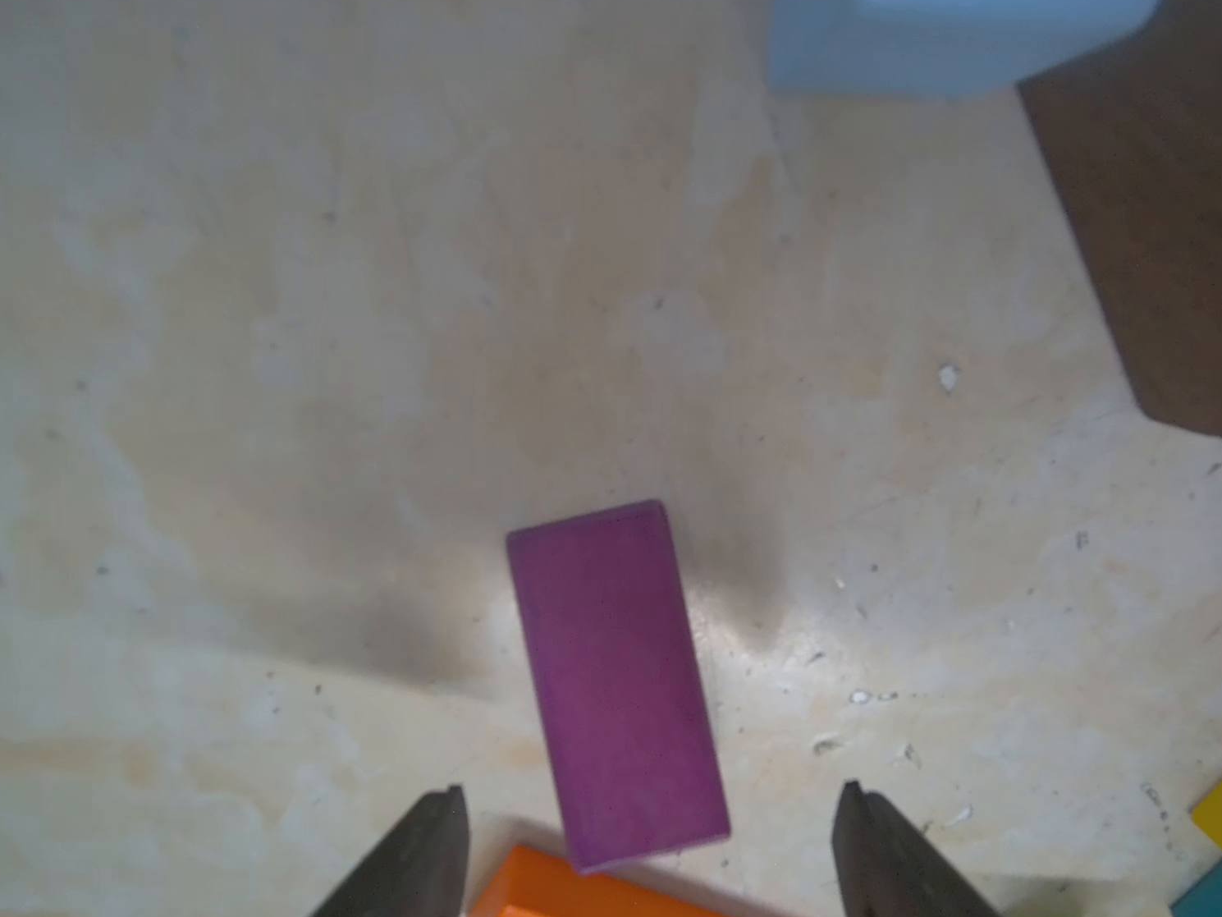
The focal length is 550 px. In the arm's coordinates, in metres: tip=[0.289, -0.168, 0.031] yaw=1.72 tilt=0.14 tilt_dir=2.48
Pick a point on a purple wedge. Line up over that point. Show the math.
Purple wedge: pixel (618, 684)
Going straight down, the gripper lands at: (637, 810)
Gap right in the picture: about -0.002 m
Gap up in the picture: about 0.020 m
Picture right, in the arm's axes = (cos(yaw), sin(yaw)) = (cos(1.72), sin(1.72)) = (-0.149, 0.989)
Picture up, in the arm's axes = (-sin(yaw), cos(yaw)) = (-0.989, -0.149)
Move = gap right * picture right + gap up * picture up = -0.002 * (-0.149, 0.989) + 0.020 * (-0.989, -0.149) = (-0.019, -0.005) m
New position = tip + move = (0.289, -0.168) + (-0.019, -0.005) = (0.270, -0.173) m
Distance to move = sqrt((-0.019)^2 + (-0.005)^2) = 0.01965 m
Already lined up (within 0.02 m)? 0.01965 < 0.02, so yes
